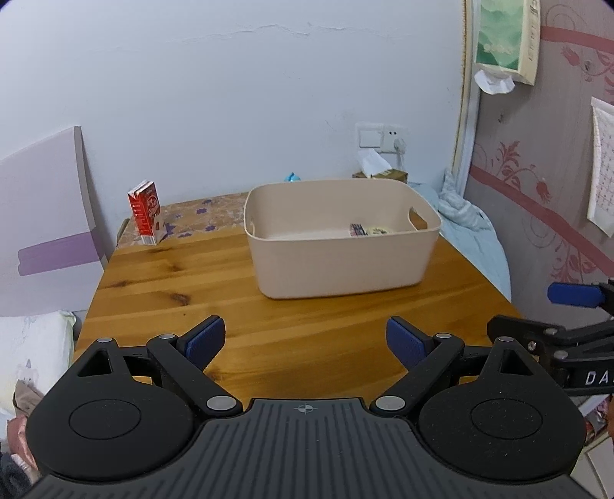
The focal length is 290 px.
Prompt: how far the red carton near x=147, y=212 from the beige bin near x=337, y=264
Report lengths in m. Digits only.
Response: 0.410

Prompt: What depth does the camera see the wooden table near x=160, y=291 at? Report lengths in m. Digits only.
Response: 0.453

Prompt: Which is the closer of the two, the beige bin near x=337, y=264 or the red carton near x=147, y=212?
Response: beige bin

